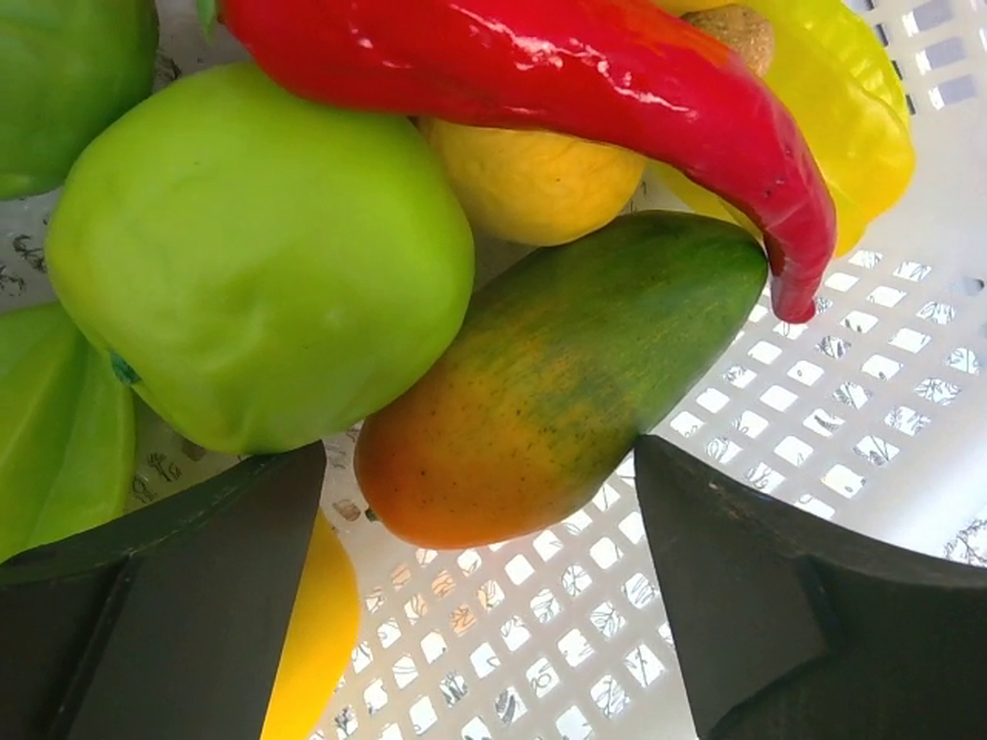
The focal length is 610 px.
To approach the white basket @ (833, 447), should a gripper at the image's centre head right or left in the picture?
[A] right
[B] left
[A]
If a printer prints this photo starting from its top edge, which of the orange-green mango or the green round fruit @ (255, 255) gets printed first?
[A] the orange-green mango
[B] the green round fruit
[B]
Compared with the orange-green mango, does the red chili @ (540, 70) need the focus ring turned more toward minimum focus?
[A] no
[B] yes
[B]
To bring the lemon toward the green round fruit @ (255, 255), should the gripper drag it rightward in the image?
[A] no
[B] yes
[A]
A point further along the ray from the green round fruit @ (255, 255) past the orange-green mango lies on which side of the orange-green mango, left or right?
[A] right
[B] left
[A]
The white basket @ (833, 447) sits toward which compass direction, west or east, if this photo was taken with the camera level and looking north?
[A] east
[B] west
[A]
